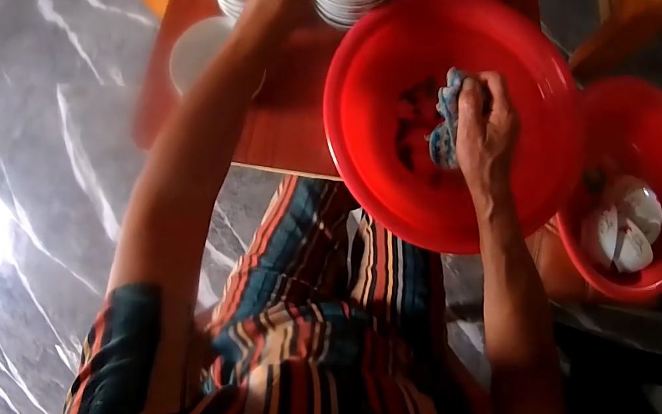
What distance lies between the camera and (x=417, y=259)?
0.54 meters

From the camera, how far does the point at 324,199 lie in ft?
1.84

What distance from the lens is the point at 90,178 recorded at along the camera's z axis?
1.01 m

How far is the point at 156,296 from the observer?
9.30 inches

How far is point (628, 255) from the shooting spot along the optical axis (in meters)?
0.51

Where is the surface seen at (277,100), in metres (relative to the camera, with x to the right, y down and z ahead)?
(-0.070, -0.140, 0.520)

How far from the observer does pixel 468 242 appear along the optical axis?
388 millimetres

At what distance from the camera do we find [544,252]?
64.5 centimetres

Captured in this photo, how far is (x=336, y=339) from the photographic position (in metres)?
0.47

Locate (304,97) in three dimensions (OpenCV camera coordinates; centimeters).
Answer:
(-3.5, -14.5, 52.7)

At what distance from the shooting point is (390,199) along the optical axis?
403 mm

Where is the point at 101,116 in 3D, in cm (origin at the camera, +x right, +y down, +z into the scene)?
(-66.2, -25.0, 101.9)
